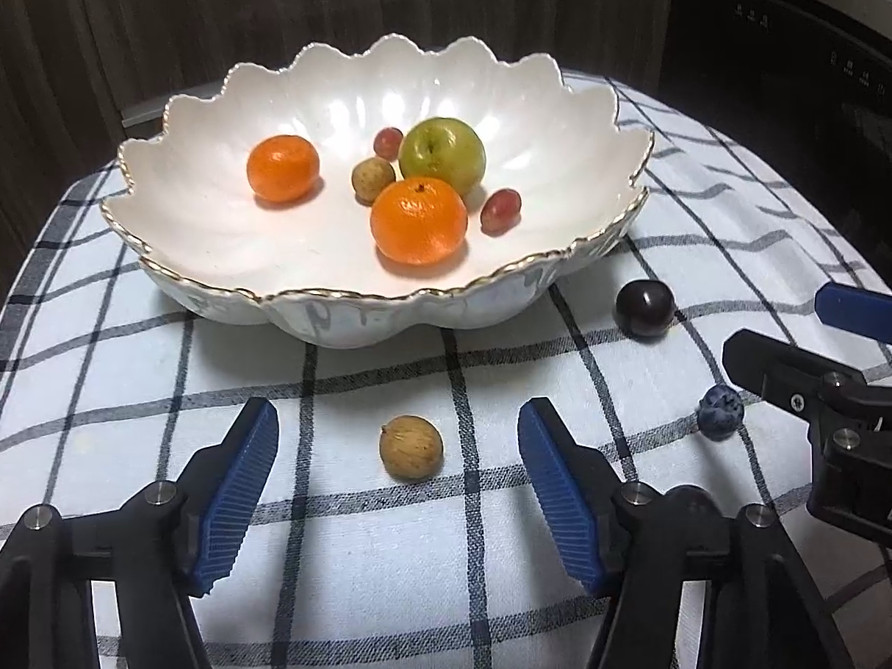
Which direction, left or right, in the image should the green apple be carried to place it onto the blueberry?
right
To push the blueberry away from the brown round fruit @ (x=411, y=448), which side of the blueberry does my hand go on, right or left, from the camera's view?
left
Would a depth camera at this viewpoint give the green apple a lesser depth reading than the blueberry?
no
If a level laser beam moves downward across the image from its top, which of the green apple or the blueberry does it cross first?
the green apple
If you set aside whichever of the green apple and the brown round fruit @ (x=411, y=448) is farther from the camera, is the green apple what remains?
no
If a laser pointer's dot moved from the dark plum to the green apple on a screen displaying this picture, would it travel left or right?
left
